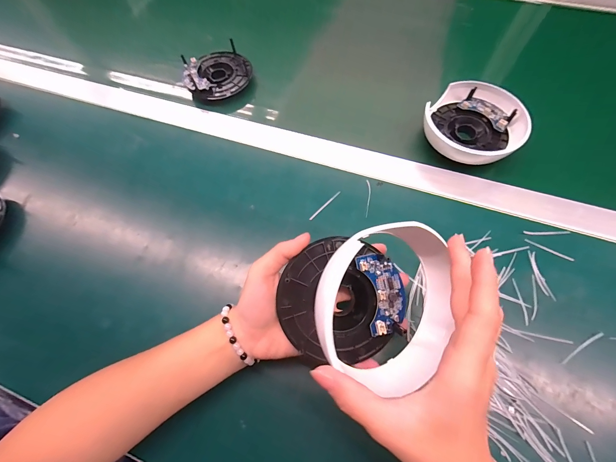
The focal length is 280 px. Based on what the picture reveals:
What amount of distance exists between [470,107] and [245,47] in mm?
1103

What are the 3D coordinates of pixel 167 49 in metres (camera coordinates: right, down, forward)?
(-0.511, -0.659, 1.008)

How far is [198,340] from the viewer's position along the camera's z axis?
0.230 metres

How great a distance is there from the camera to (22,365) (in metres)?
0.277

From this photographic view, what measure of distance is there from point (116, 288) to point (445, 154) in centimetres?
41.5

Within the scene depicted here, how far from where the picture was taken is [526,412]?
9.47 inches

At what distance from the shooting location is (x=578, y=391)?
0.804 ft

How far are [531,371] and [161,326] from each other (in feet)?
1.175

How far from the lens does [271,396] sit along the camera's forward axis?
0.257 meters

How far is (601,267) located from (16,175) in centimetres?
72.8

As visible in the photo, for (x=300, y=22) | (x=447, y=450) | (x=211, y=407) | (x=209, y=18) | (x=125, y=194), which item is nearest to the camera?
(x=447, y=450)

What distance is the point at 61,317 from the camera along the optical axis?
29.9 centimetres

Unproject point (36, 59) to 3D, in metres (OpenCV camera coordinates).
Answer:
(-0.515, -0.324, 0.525)

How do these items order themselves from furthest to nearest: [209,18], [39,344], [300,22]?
[300,22] → [209,18] → [39,344]

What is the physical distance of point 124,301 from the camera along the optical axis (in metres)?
0.297

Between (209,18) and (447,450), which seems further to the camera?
(209,18)

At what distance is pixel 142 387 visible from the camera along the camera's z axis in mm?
217

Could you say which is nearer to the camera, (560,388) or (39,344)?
(560,388)

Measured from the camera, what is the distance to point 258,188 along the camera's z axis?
0.350 metres

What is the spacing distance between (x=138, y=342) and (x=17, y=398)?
12.8cm

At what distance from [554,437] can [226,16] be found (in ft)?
4.546

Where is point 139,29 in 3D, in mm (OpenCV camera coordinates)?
(-554, -662, 910)

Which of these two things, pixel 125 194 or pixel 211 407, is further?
pixel 125 194
